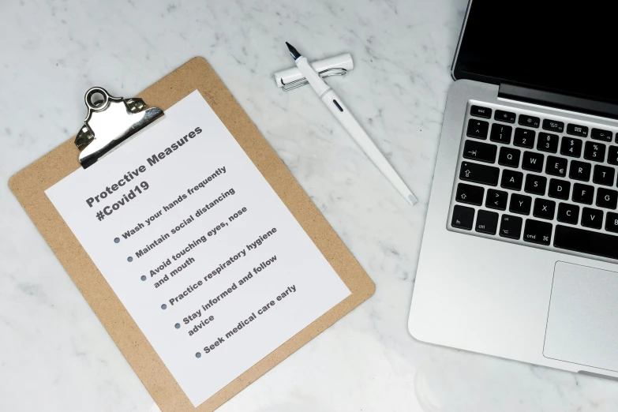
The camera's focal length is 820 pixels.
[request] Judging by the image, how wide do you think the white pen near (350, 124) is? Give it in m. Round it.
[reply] About 0.01 m
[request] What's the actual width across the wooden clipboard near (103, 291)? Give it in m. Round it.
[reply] About 0.21 m
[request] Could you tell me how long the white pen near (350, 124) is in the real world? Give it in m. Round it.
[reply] About 0.17 m
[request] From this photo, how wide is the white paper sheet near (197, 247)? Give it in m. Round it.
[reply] About 0.15 m
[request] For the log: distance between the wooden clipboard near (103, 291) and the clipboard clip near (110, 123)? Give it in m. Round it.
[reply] About 0.13 m
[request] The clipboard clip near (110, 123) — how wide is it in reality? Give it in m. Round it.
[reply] About 0.07 m
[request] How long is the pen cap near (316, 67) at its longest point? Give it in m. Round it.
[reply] About 0.07 m
